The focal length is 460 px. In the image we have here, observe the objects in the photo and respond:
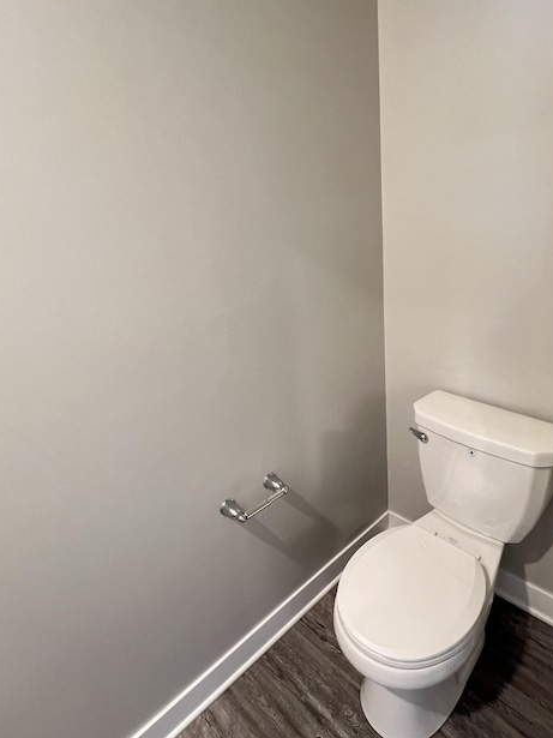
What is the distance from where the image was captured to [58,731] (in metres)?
1.16

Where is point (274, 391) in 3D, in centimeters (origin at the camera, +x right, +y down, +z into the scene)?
(0, 7, 139)

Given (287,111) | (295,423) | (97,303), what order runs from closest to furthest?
(97,303)
(287,111)
(295,423)

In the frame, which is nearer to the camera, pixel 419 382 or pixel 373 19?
pixel 373 19

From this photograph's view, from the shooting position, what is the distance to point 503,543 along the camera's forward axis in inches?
53.7

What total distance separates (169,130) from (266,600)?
4.75 feet

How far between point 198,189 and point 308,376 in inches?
25.7

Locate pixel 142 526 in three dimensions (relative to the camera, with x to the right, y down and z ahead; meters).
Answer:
(-0.34, 0.40, 1.19)

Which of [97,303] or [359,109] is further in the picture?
[359,109]

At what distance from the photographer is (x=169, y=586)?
4.24 ft

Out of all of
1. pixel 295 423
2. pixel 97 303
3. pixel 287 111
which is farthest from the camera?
pixel 295 423

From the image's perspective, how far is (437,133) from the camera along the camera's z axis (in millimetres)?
1320

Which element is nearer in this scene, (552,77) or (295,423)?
(552,77)

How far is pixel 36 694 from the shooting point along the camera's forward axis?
1.09m

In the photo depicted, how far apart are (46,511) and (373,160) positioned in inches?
52.7

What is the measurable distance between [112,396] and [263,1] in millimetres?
1002

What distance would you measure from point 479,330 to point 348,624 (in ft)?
3.02

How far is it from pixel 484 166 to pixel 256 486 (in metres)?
1.13

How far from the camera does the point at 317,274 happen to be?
1410mm

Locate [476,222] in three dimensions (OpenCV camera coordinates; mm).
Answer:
(582, -423, 1310)

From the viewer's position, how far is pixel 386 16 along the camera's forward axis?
1338 millimetres

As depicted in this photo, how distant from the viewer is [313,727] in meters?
1.37

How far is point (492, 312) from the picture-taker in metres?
1.36
